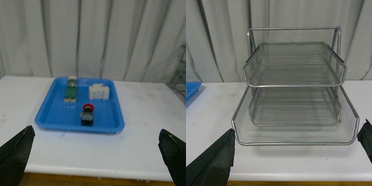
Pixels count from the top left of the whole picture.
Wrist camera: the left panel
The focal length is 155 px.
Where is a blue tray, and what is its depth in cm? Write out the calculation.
Pixel: (52, 116)
Opposite edges: (43, 101), (120, 107)
Apparent size = sqrt((120 - 43)^2 + (107 - 101)^2) = 77 px
Physical size ≈ 26.0 cm
Depth = focal length * physical size / apparent size = 155 * 26.0 / 77 = 52.3 cm
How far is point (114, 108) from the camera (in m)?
0.537
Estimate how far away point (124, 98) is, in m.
0.625
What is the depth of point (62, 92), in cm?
65.7
